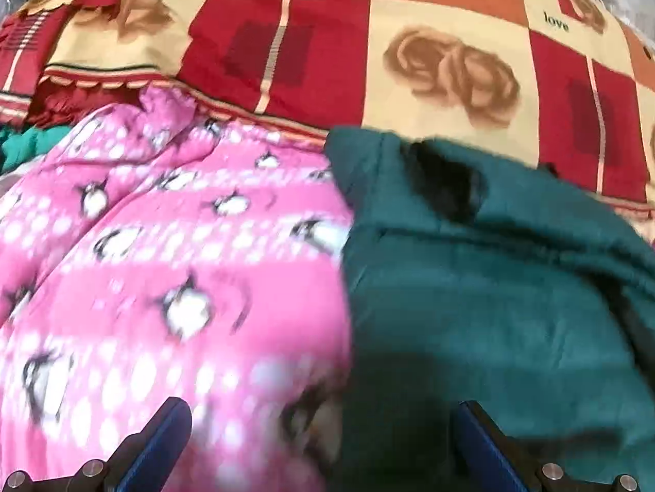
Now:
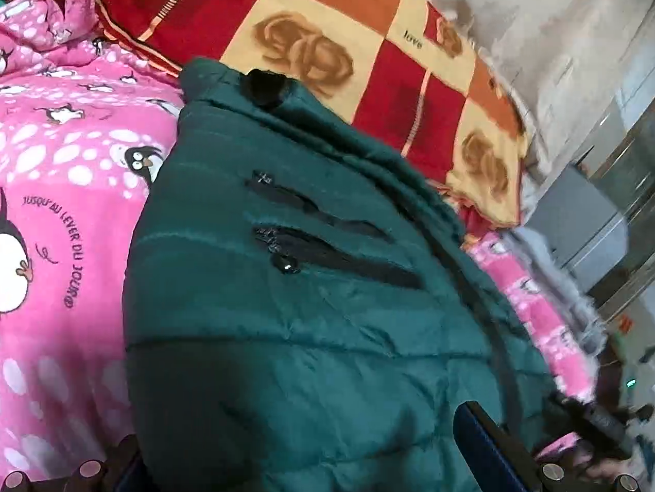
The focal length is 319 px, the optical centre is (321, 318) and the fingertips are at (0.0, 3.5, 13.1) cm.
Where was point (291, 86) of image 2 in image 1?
[481, 184]
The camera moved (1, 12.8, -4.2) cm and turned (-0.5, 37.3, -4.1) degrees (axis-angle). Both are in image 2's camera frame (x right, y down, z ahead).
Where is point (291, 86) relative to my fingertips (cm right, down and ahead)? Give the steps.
Match in image 1: (481, 184)
Lens distortion: too large to triangulate
Depth ≈ 22.9 cm
Right of the camera ≈ -2.7 cm
Down from the camera ≈ -20.7 cm
Offset = (right, down, depth) − fingertips = (-2.7, -20.7, 22.9) − (0.0, 3.5, 13.1) = (-2.7, -24.2, 9.8) cm
Would closing now pinch that exact spot? no
